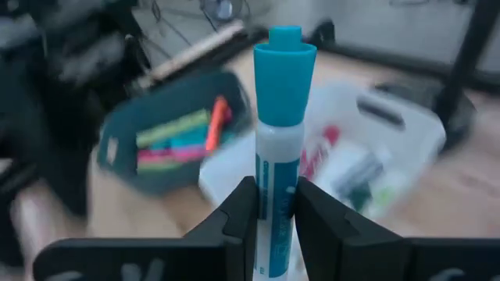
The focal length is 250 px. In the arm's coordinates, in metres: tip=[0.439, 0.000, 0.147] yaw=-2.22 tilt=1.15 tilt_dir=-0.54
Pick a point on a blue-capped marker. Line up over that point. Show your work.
Blue-capped marker: at (280, 133)
Where the gripper would land: (276, 184)
Error right in the image ≈ 0.007 m
Error up in the image ≈ -0.007 m, after correcting for the viewing angle (in raw pixels, the point is above the landing spot)
Image right, in the arm's axes = (cos(yaw), sin(yaw)) = (cos(-2.22), sin(-2.22)) = (-0.605, -0.797)
Image up, in the arm's axes = (-sin(yaw), cos(yaw)) = (0.797, -0.605)
Move = error right * image right + error up * image up = 0.007 * (-0.605, -0.797) + (-0.007) * (0.797, -0.605) = (-0.010, -0.001) m
New position = tip + move = (0.439, 0.000) + (-0.010, -0.001) = (0.429, -0.001) m
Length of the move = sqrt((-0.010)^2 + (-0.001)^2) = 0.010 m
Lined up already (within 0.02 m)? 0.010 < 0.02, so yes
